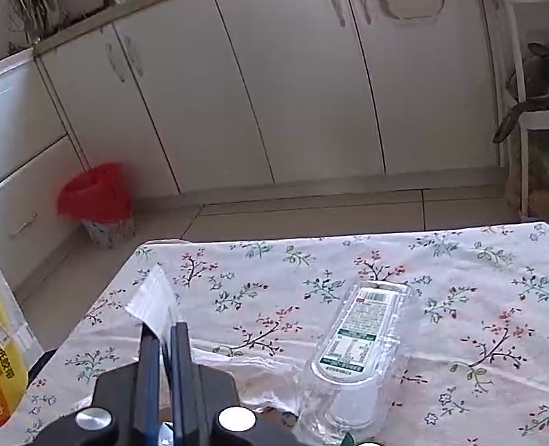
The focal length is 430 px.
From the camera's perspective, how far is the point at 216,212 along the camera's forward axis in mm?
1489

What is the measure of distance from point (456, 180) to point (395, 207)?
222 millimetres

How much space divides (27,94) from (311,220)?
108.2cm

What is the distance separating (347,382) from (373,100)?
1.05 metres

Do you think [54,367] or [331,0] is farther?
[331,0]

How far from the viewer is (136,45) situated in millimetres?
1235

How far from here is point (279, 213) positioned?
1.39 meters

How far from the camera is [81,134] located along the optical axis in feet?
4.85

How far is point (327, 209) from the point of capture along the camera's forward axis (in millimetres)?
1333

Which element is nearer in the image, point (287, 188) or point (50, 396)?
point (50, 396)

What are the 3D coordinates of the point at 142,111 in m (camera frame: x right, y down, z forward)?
(-0.442, -0.388, 1.372)

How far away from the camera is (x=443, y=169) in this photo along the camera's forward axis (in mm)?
1227

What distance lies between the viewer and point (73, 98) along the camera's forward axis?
140.0cm

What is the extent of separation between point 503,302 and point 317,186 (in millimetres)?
1076

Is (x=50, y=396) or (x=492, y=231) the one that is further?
(x=492, y=231)

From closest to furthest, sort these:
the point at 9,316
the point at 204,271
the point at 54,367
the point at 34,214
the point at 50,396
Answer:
the point at 9,316 → the point at 50,396 → the point at 54,367 → the point at 204,271 → the point at 34,214

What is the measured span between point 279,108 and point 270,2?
0.33m

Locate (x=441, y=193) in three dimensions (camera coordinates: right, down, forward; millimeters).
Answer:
(525, -91, 1249)

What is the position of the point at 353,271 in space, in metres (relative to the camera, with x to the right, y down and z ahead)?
(0.079, 0.047, 0.411)

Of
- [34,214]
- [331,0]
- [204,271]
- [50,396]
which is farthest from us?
[34,214]

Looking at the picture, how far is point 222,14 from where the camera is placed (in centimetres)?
113.1

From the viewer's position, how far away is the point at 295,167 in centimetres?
137.2

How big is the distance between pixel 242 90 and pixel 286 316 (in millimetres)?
1012
